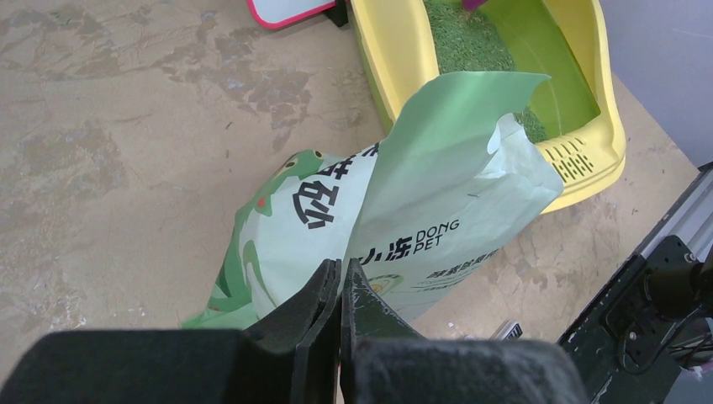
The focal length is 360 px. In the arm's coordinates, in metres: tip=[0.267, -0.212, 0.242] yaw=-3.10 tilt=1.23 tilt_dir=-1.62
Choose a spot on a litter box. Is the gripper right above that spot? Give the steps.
Litter box: at (583, 153)
Where the gripper would land: (295, 316)
Offset right in the image: about 0.294 m
Offset up in the image: about 0.169 m
Image right, in the arm's axes = (cos(yaw), sin(yaw)) = (cos(-3.10), sin(-3.10)) = (-0.999, -0.042)
Image up, in the arm's axes = (-sin(yaw), cos(yaw)) = (0.042, -0.999)
Move = offset right * image right + offset up * image up = 0.294 * (-0.999, -0.042) + 0.169 * (0.042, -0.999) = (-0.287, -0.181) m
New position = tip + move = (0.267, -0.212) + (-0.287, -0.181) = (-0.020, -0.393) m
Distance to move = sqrt((-0.287)^2 + (-0.181)^2) = 0.339 m
Lined up (within 0.02 m)? 0.339 >= 0.02, so no
